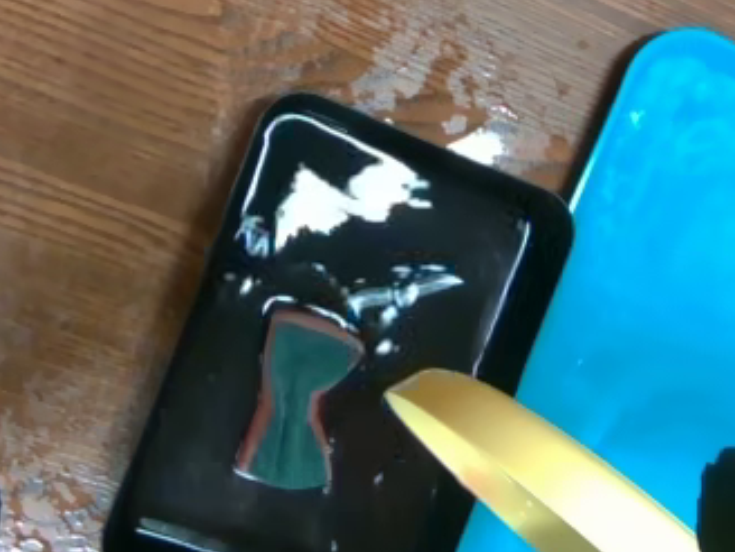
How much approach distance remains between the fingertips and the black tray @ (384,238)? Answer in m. Around 0.306 m.
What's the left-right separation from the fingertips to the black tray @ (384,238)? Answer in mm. Right by 20 mm.
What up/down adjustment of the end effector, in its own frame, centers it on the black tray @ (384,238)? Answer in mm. Down by 123 mm.
